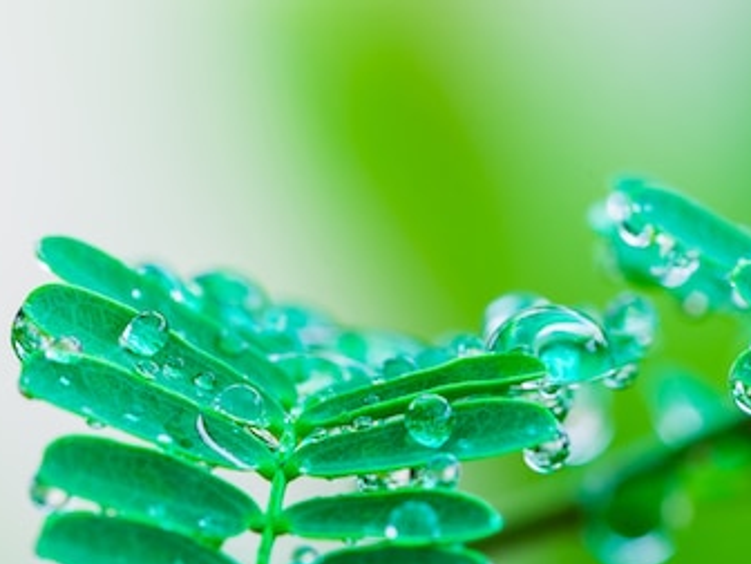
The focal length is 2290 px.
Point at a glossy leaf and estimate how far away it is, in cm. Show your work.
Location: (144, 410)
Opposite edges: (23, 365), (273, 462)
Size in the image = √((273 - 23)² + (462 - 365)²) = 268 px
Actual size ≈ 1.2 cm
Distance from the camera = focal length · actual size / size in the image = 2290 · 1.2 / 268 = 10.3 cm
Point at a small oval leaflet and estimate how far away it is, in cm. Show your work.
Location: (146, 486)
Opposite edges: (45, 455), (258, 520)
Size in the image = √((258 - 45)² + (520 - 455)²) = 223 px
Actual size ≈ 1.0 cm
Distance from the camera = focal length · actual size / size in the image = 2290 · 1.0 / 223 = 10.3 cm
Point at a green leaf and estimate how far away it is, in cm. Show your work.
Location: (410, 450)
Opposite edges: (293, 462), (555, 419)
Size in the image = √((555 - 293)² + (462 - 419)²) = 266 px
Actual size ≈ 1.3 cm
Distance from the camera = focal length · actual size / size in the image = 2290 · 1.3 / 266 = 11.2 cm
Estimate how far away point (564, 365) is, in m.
0.117
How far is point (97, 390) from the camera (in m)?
0.106
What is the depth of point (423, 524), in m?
0.108
